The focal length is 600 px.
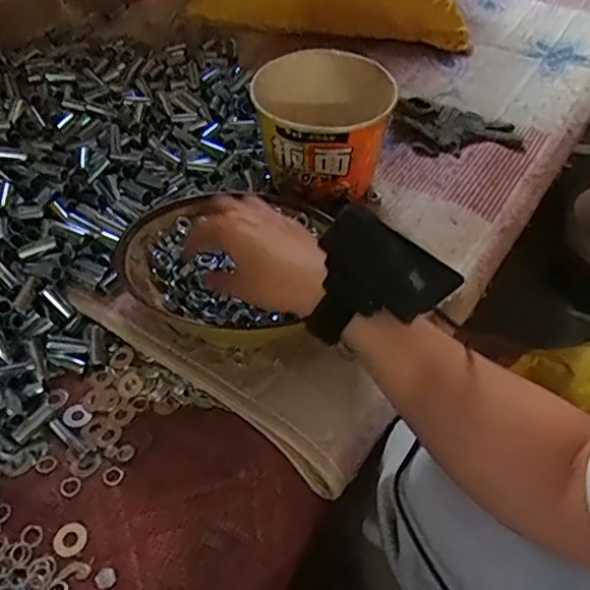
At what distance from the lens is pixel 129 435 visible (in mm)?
452

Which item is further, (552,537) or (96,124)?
(96,124)

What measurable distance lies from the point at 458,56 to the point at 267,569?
757mm

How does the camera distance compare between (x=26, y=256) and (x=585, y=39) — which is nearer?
(x=26, y=256)

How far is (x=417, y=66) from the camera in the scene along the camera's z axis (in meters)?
0.852

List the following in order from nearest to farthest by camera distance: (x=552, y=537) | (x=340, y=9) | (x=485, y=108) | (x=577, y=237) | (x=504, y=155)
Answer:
(x=552, y=537), (x=504, y=155), (x=485, y=108), (x=340, y=9), (x=577, y=237)

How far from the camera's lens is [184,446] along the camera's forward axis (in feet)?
1.445

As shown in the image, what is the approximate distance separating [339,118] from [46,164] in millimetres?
319

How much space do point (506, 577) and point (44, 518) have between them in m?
0.308

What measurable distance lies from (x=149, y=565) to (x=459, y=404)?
0.222 meters

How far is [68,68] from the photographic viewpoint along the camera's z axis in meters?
0.674

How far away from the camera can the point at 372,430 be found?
0.447 metres

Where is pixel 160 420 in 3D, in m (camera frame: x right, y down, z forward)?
(-0.104, 0.097, 0.460)

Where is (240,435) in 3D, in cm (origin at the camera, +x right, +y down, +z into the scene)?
(-4.0, 10.5, 44.3)

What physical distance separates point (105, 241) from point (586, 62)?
729 mm

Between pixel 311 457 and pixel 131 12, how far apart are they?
70.4cm

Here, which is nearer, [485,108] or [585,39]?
[485,108]

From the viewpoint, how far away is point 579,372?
0.758 m

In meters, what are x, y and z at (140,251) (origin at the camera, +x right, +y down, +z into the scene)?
(-0.129, -0.036, 0.498)

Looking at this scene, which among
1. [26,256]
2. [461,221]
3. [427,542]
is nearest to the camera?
[427,542]

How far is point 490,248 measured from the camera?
2.007 feet

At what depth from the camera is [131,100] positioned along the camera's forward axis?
679 mm

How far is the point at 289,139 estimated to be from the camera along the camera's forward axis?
1.849ft
